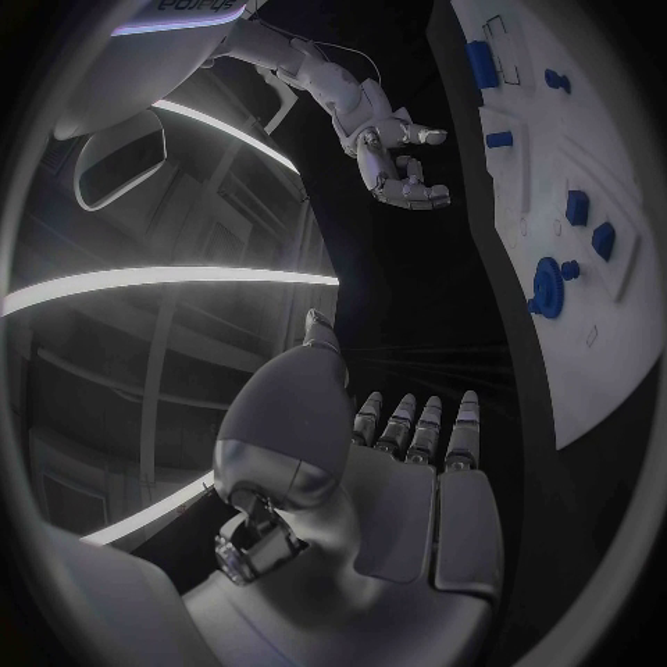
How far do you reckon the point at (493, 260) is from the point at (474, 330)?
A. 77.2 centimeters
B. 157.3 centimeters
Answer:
A.
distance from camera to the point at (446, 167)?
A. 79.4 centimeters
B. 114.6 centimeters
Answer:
A.
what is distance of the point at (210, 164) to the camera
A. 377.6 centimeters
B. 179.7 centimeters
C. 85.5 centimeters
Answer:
B.
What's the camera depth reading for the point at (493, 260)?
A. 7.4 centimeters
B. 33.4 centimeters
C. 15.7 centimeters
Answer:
B.
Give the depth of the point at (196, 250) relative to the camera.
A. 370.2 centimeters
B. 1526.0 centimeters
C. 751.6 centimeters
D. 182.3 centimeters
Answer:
D.
